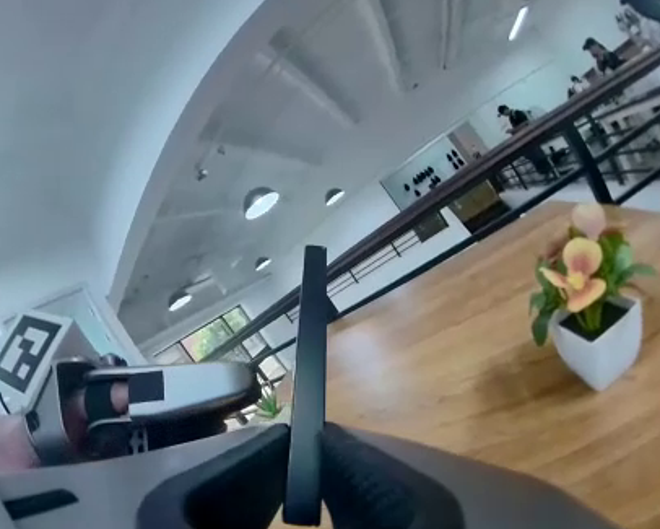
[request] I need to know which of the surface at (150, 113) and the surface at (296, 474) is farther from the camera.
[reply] surface at (150, 113)
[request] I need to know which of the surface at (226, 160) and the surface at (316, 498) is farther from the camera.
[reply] surface at (226, 160)
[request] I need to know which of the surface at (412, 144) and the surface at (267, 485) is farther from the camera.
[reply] surface at (412, 144)
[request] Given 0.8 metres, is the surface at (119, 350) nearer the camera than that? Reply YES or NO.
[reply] NO.
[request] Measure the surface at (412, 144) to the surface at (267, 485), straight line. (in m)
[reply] 6.31
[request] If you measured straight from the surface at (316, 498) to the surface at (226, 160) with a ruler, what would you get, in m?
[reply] 4.32
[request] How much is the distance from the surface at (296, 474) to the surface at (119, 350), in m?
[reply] 2.70
